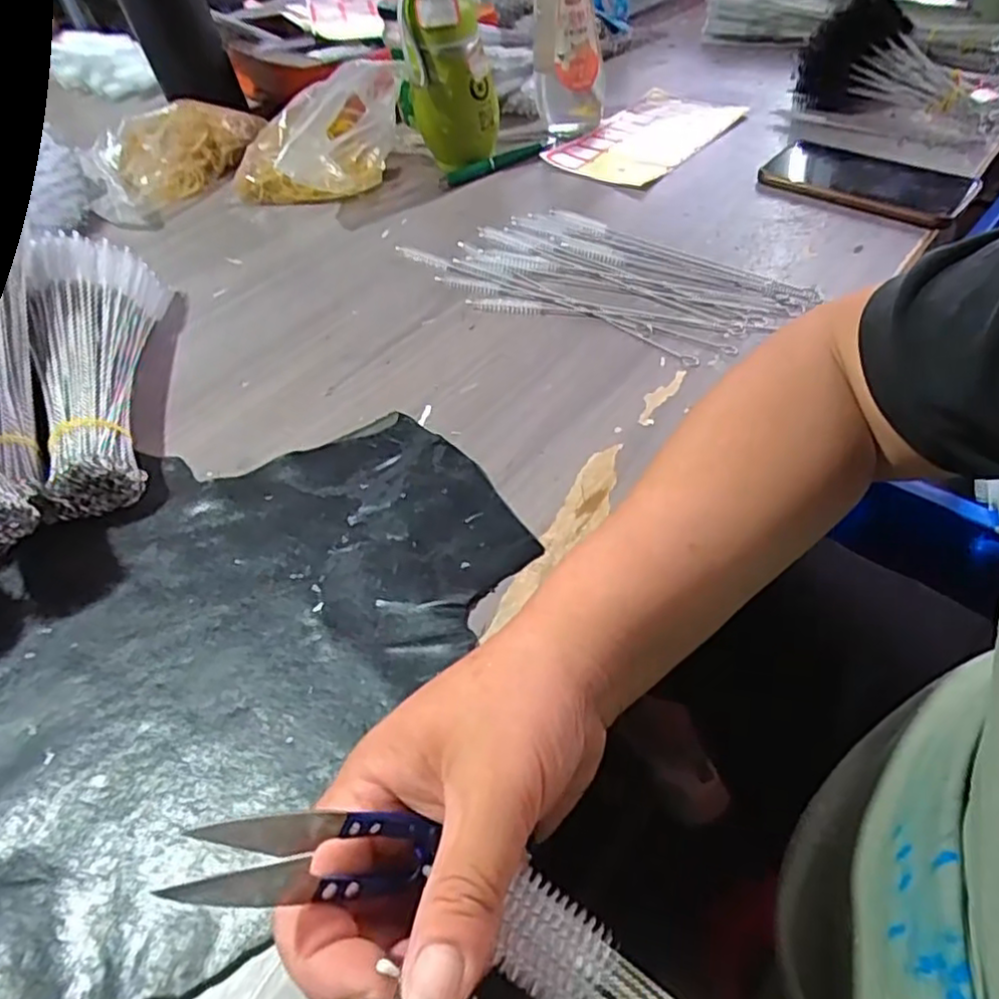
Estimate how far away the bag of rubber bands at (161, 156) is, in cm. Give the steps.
Endpoints: (103, 219), (250, 113)
Real size: about 18.0 cm
Apparent size = sqrt((250 - 103)^2 + (219 - 113)^2) = 181 px
Focal length: about 680 px
Distance = focal length * real size / apparent size = 680 * 18.0 / 181 = 67.6 cm
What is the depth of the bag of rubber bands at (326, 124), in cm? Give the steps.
Endpoints: (248, 145), (395, 145)
Real size: about 13.3 cm
Apparent size = 395 - 248 = 147 px
Distance = focal length * real size / apparent size = 680 * 13.3 / 147 = 61.5 cm
